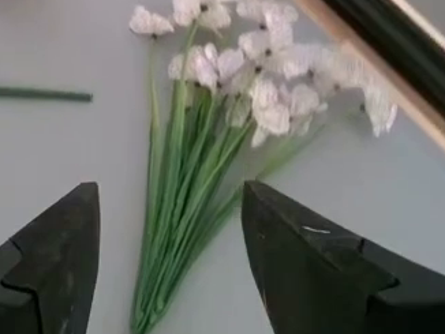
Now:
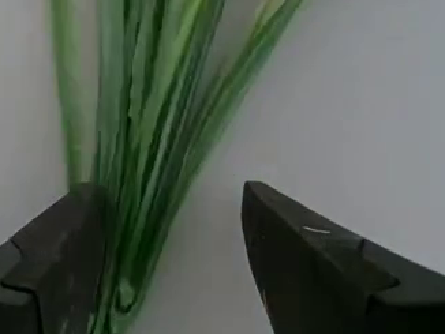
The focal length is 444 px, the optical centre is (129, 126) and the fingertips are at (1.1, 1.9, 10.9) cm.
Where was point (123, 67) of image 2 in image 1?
[174, 198]
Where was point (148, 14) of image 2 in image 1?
[187, 177]
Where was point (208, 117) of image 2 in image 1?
[208, 230]
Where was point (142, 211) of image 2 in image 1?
[172, 269]
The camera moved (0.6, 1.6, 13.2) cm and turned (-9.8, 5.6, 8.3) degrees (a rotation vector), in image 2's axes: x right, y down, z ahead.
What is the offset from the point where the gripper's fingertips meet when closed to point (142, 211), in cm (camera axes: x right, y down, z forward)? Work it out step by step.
Same point in image 1: (172, 269)
Lens distortion: too large to triangulate
Depth ≈ 10.9 cm
Right of the camera = (x − centre x) × depth ÷ focal length = (142 − 129) × 10.9 ÷ 444 = 0.3 cm
Down from the camera = (y − centre y) × depth ÷ focal length = (211 − 126) × 10.9 ÷ 444 = 2.1 cm
Offset = (right, down, depth) − fingertips = (0.3, 2.1, 10.9) − (1.1, 1.9, 10.9) = (-0.8, 0.2, 0.0) cm
Between the fingers? yes
